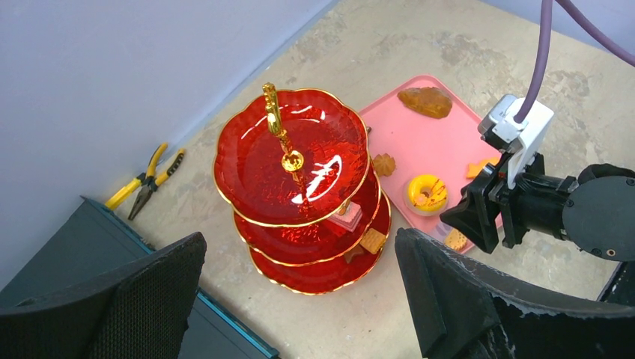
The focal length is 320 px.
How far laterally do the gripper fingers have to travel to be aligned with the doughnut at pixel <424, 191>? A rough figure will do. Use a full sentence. I need to move sideways to line up with the doughnut at pixel <424, 191>, and the move is 17 cm right.
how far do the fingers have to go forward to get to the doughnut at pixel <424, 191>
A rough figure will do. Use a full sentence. The doughnut at pixel <424, 191> lies ahead of the gripper tips, along the gripper axis, by 26 cm.
